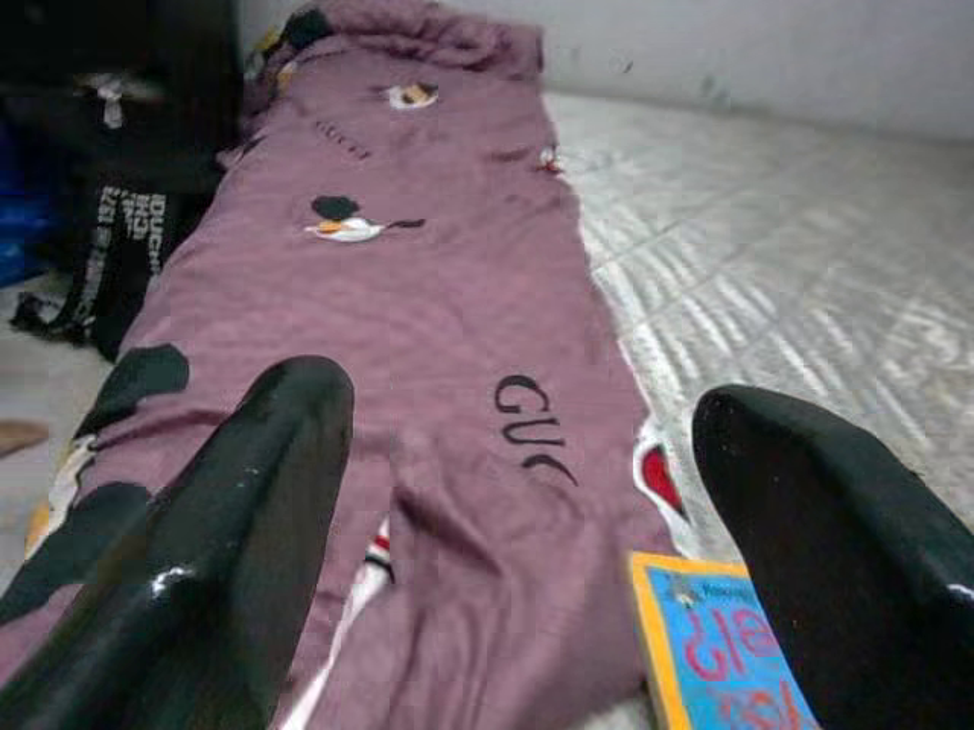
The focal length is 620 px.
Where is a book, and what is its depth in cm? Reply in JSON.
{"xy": [719, 668], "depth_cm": 32.8}
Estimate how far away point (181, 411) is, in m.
0.41
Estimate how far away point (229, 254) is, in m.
0.60
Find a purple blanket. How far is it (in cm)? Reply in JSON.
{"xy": [387, 231], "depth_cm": 67.5}
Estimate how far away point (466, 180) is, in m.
0.81
